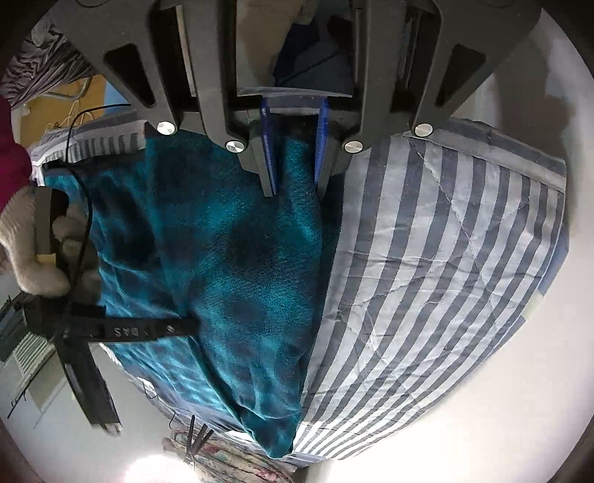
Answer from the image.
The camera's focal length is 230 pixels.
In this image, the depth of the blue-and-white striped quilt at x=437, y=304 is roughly 13 cm.
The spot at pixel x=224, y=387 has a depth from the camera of 22 cm.
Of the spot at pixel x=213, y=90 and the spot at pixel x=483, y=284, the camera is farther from the spot at pixel x=483, y=284.
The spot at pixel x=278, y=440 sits 23 cm from the camera.
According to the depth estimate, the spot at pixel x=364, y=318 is 16 cm from the camera.
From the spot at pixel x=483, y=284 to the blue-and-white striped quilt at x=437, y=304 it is 4 cm.
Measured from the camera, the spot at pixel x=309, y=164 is 10 cm away.
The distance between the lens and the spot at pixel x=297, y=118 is 10 cm.
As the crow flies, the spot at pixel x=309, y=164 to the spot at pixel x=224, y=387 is 25 cm.
